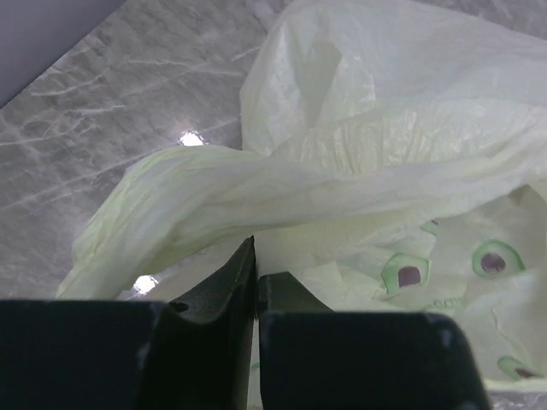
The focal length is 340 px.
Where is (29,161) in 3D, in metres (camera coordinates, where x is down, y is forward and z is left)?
(-0.036, 0.261, 0.192)

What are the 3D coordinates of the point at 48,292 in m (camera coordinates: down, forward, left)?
(0.068, 0.263, 0.178)

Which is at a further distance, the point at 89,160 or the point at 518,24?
the point at 518,24

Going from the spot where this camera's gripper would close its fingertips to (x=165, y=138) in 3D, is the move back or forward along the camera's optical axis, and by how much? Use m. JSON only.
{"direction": "forward", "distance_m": 0.133}

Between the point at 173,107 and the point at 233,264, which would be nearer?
the point at 233,264

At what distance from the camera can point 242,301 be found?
0.084 metres

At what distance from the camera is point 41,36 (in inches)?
10.19

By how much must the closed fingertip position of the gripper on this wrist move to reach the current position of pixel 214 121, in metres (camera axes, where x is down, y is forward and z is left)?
(-0.092, 0.141, 0.044)

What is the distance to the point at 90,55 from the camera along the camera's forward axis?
271 mm

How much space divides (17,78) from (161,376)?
319 millimetres

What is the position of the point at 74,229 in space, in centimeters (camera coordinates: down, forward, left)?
(1.8, 26.7, 15.9)

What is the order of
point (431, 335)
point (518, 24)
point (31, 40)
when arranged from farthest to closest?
point (518, 24), point (31, 40), point (431, 335)

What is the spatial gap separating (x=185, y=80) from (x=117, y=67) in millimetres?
55

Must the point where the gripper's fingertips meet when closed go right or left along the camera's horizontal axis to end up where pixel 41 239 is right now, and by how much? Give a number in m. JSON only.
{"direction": "left", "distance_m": 0.177}

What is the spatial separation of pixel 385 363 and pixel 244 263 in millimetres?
84

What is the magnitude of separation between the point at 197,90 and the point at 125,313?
0.282 meters

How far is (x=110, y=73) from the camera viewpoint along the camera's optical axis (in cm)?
27.4

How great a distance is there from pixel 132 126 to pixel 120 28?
3.25 inches

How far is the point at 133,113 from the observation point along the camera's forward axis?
277 millimetres

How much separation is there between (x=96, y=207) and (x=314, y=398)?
0.283 meters

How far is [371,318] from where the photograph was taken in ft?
0.109

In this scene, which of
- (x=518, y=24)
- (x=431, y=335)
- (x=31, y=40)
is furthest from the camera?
(x=518, y=24)

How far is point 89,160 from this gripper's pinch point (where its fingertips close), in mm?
195

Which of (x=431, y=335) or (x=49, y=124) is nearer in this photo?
(x=431, y=335)

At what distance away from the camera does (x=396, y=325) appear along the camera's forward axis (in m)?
0.033

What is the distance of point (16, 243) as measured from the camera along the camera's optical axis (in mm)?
259

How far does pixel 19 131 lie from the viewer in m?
0.260
